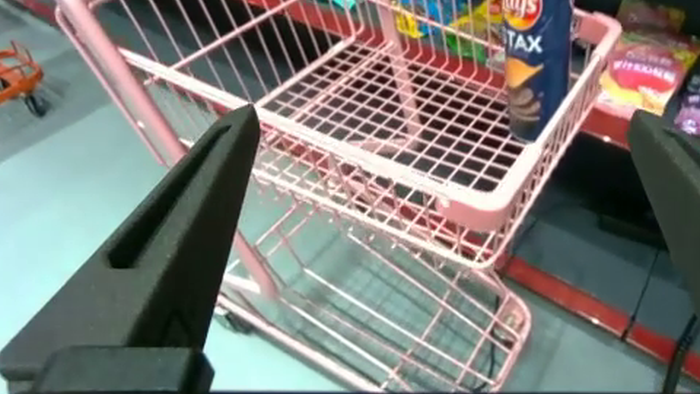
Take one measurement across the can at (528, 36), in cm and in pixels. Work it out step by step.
Actual size ≈ 6.5 cm
Opposite edges: (503, 36), (572, 36)
Size in the image = 572 - 503 = 69 px
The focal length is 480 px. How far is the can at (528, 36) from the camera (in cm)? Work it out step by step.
Depth = focal length * actual size / size in the image = 480 * 6.5 / 69 = 45.2 cm
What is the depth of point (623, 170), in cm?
111.9
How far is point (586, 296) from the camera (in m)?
0.944
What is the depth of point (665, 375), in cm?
87.6
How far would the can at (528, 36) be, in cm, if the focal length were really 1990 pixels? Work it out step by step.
Depth = focal length * actual size / size in the image = 1990 * 6.5 / 69 = 187.5 cm
